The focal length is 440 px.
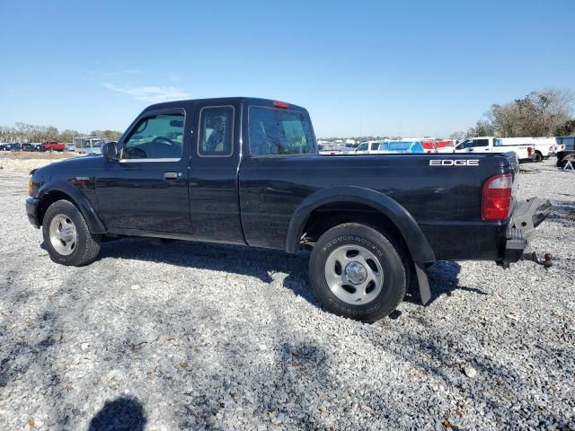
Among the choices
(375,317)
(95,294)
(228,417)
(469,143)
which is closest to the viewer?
(228,417)

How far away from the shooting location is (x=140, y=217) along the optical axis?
4902 mm

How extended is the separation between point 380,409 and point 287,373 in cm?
68

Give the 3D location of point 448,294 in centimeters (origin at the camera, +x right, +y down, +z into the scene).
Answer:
(164, 80, 447)

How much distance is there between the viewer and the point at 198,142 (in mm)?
4531

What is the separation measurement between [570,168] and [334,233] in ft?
79.6

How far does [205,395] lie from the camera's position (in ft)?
8.97

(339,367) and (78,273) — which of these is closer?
(339,367)

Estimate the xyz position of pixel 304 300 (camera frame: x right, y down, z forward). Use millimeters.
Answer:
(162, 826, 4289)

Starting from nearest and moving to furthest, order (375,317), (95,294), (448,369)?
(448,369), (375,317), (95,294)

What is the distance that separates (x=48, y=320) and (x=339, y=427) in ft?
9.10

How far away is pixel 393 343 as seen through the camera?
3.42 metres

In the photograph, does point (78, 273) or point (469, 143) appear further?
point (469, 143)

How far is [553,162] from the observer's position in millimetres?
32719

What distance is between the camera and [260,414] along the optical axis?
2.56 m

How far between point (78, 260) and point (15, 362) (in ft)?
8.02

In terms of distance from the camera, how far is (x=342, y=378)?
9.59 ft

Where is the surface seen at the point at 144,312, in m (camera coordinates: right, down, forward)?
(-1.31, 0.89, 4.02)

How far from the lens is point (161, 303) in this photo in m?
4.25

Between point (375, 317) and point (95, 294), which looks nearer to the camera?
point (375, 317)

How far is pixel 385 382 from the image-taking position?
113 inches

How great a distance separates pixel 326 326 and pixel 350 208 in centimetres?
103

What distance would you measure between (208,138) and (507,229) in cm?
288
